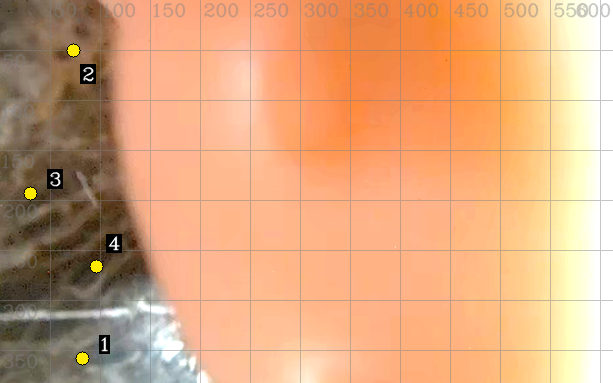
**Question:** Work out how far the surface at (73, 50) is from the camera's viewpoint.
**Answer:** around 3.2 inches

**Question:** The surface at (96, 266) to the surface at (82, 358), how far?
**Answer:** around 0.6 inches

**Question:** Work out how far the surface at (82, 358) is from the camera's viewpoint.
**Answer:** around 3.4 inches

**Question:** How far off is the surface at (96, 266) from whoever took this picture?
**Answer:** around 3.4 inches

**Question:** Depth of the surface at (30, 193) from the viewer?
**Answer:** around 3.1 inches

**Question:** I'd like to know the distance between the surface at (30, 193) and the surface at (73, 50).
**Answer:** around 0.9 inches

